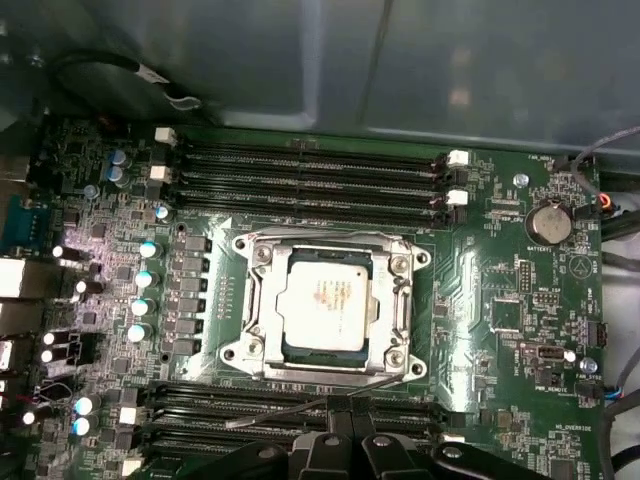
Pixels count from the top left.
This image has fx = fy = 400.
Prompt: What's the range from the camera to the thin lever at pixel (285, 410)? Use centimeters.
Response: 19.2

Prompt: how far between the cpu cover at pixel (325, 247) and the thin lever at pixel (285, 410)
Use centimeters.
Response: 8.2

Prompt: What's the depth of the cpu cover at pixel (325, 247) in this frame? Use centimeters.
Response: 20.0

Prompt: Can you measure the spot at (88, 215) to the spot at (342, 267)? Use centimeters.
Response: 13.6

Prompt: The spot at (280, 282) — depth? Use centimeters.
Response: 19.6

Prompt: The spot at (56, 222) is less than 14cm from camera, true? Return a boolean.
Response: false

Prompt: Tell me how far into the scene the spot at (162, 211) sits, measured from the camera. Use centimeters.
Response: 19.9

